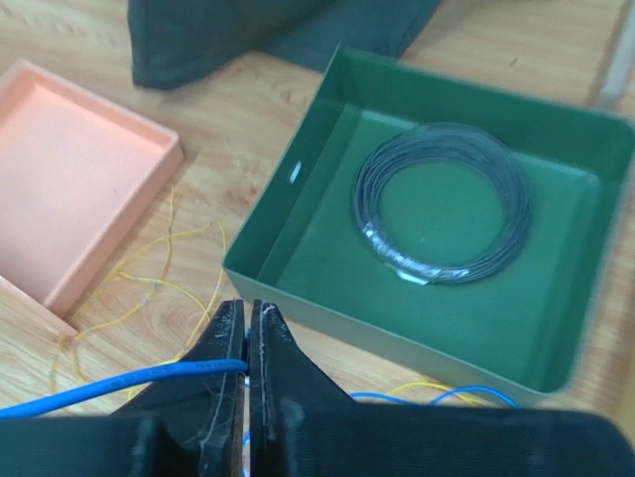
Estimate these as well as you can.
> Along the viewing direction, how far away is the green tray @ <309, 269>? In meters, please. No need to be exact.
Maybe 0.40 meters.
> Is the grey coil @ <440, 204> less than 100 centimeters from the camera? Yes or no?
Yes.
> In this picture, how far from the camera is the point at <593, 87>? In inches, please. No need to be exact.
It's roughly 18 inches from the lens.
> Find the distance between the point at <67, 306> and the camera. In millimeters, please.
I'd estimate 382 millimeters.
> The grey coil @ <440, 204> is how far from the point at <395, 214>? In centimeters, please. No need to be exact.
My estimate is 3 centimeters.
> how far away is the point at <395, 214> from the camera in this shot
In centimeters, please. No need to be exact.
About 41 centimeters from the camera.
